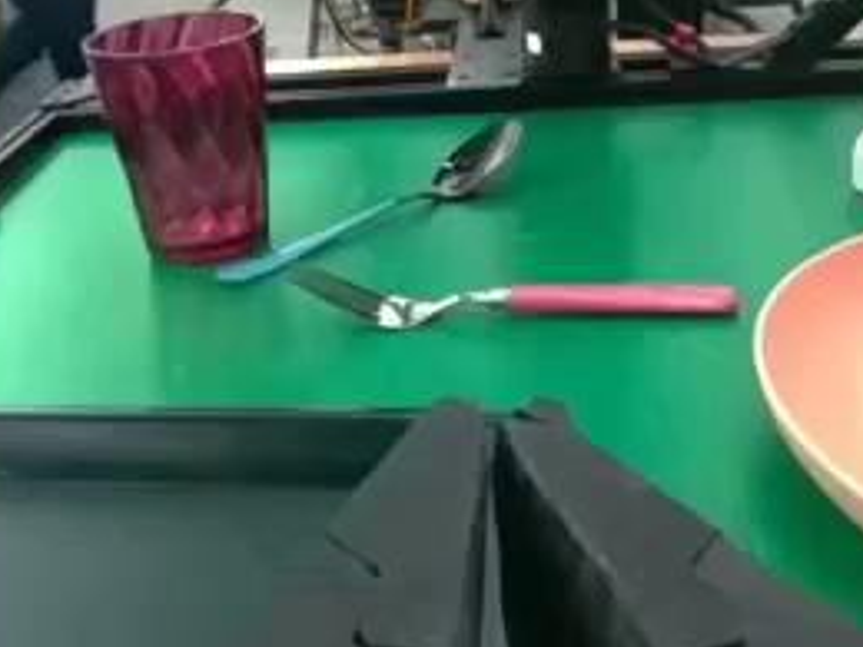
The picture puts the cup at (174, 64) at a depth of 0.457 m.
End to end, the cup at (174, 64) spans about 0.117 m.
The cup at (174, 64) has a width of 0.067 m.
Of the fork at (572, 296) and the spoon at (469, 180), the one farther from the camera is the spoon.
